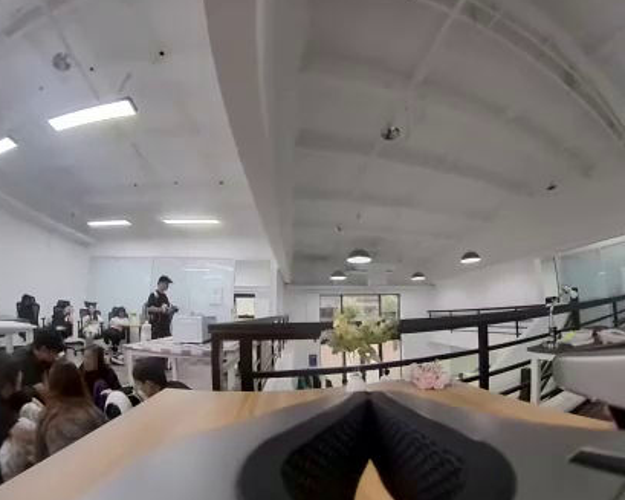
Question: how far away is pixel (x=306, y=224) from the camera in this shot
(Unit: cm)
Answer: 626.8 centimetres

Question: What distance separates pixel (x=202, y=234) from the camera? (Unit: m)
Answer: 5.791 metres

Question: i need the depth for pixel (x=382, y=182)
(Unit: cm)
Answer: 458.3 centimetres

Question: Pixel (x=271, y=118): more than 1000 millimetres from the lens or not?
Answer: yes

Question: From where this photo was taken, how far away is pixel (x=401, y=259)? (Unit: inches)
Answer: 261.1 inches

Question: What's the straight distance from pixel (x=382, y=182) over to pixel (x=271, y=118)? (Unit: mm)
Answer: 3308 millimetres

